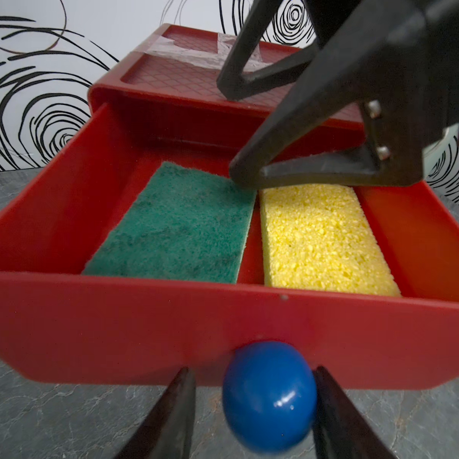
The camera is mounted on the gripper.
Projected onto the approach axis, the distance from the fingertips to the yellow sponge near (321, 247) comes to 2.4in.
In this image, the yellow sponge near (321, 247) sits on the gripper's right.
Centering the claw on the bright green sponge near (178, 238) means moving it 1.5in left and 0.9in up.
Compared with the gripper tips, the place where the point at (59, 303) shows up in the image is higher.
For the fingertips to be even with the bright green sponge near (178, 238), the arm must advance 2.3in.
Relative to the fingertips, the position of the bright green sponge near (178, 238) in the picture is higher.
